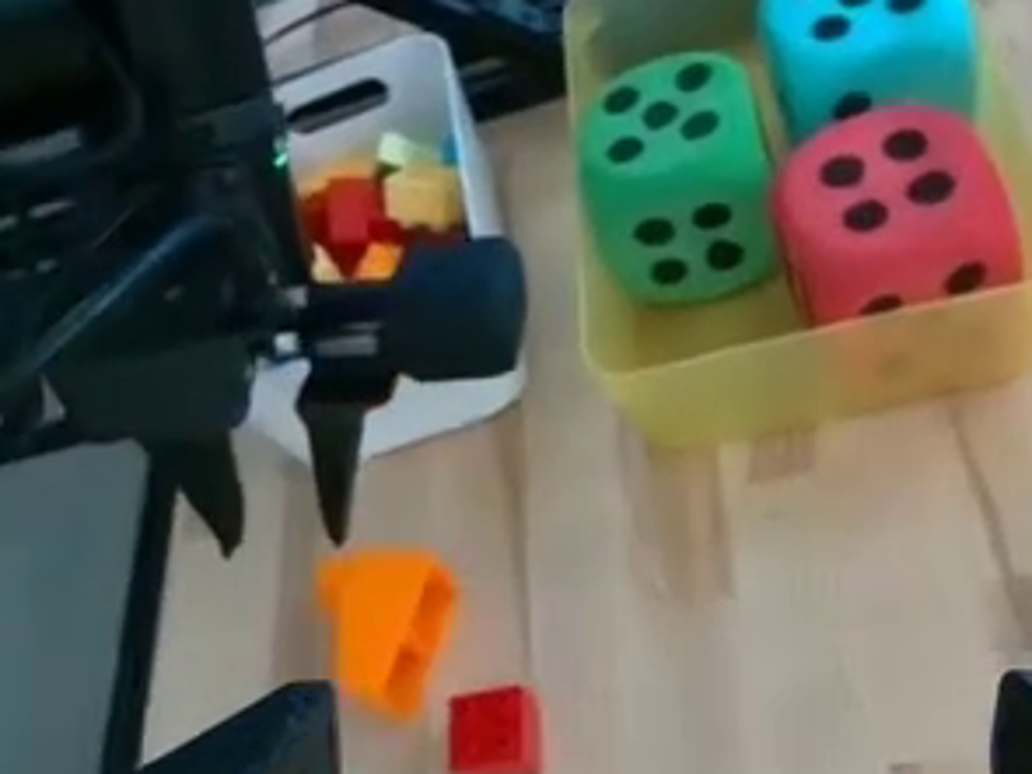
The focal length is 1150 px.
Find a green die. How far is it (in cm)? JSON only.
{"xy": [673, 162], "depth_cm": 47.3}
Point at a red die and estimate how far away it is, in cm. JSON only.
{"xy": [897, 225], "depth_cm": 41.7}
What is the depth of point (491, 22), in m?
0.595
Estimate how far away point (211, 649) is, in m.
0.525
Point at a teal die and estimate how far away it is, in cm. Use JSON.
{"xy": [865, 12], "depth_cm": 48.1}
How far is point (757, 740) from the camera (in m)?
0.425
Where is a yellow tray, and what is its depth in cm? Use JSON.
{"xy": [718, 372], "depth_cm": 45.7}
